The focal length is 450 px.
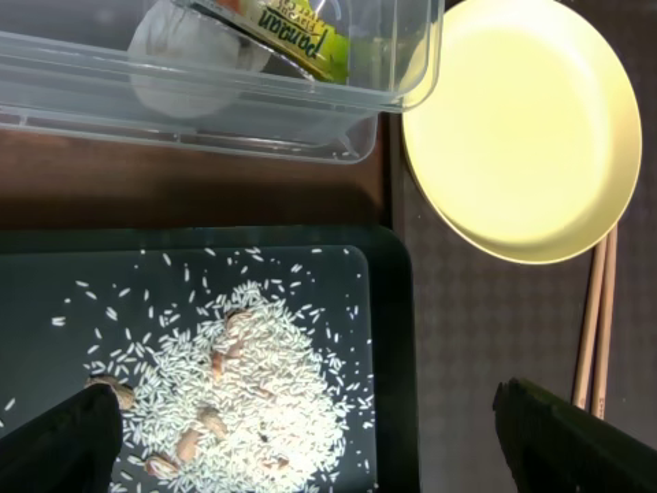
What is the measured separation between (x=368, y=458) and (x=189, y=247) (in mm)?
173

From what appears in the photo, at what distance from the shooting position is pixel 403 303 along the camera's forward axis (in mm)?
266

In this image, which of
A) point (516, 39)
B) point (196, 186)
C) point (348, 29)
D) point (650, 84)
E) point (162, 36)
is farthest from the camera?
point (650, 84)

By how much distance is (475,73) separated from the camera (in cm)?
31.6

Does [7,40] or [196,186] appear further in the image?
[196,186]

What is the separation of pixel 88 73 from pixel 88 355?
149 millimetres

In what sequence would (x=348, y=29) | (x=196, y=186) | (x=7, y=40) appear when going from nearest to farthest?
(x=7, y=40), (x=196, y=186), (x=348, y=29)

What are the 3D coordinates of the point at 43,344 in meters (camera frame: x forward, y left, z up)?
(0.231, 0.155, -0.053)

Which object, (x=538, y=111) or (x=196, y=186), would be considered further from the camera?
(x=538, y=111)

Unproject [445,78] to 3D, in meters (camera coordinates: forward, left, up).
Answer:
(0.308, -0.080, 0.115)

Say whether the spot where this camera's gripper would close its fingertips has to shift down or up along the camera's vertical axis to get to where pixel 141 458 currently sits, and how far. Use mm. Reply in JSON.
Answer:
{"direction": "down", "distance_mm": 84}

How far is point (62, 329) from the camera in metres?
0.235

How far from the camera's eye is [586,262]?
0.336 meters

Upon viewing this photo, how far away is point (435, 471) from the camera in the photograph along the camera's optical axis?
0.293 meters

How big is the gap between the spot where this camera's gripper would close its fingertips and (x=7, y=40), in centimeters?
16.4

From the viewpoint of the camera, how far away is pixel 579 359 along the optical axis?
329 millimetres

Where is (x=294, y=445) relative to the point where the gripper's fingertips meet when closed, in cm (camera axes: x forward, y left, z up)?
(17.2, 1.4, -8.6)

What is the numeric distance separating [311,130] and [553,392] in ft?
0.817

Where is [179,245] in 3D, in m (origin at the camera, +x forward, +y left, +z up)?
(0.253, 0.086, 0.000)

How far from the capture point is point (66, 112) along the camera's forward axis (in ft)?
0.774

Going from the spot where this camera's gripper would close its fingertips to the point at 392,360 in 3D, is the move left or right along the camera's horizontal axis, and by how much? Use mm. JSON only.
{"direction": "right", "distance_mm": 45}

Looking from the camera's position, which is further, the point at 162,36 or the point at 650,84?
the point at 650,84

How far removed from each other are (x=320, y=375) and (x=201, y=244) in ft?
0.354

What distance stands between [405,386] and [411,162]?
0.139 metres

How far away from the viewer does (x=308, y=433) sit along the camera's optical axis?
10.61 inches

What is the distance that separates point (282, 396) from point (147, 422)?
78mm

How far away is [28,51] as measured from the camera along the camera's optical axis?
15.7 centimetres
